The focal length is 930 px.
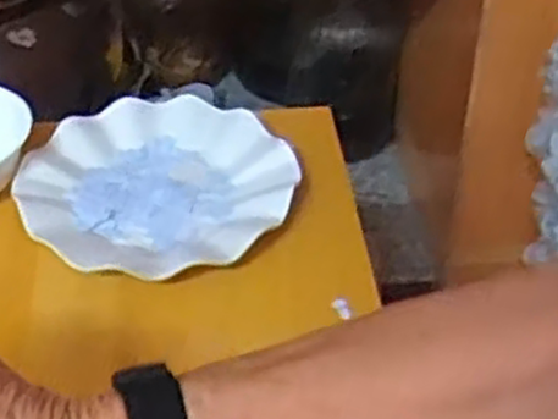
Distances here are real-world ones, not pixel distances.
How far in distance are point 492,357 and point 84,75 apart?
3.456 ft

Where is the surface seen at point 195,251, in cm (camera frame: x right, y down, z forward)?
(-5.4, 2.7, 60.2)

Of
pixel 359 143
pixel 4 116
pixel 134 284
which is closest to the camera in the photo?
pixel 134 284

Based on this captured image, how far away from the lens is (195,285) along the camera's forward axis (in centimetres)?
57.8

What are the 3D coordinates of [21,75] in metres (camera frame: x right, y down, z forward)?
(-0.358, -0.187, 1.273)

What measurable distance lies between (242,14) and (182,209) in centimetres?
105.1

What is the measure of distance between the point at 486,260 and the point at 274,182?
617 millimetres

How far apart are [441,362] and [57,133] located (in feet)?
1.323

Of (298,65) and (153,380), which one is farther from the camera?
(298,65)

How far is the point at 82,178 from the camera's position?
656 millimetres

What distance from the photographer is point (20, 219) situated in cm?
60.8

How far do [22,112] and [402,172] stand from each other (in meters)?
0.855

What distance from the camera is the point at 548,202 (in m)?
0.965

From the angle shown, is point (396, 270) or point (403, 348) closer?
point (403, 348)

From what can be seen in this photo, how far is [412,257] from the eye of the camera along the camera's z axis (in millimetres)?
1247

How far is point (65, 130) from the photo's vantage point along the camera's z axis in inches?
26.58

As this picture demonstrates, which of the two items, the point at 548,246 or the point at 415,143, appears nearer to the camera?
the point at 548,246

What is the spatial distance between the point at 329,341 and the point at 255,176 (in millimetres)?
307

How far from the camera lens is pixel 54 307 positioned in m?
0.587

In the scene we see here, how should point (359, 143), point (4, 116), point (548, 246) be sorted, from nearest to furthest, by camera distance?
point (4, 116) → point (548, 246) → point (359, 143)

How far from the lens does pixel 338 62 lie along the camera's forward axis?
1.314 meters

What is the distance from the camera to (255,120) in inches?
27.11

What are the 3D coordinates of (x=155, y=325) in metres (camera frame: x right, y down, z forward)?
(-0.077, 0.072, 0.578)
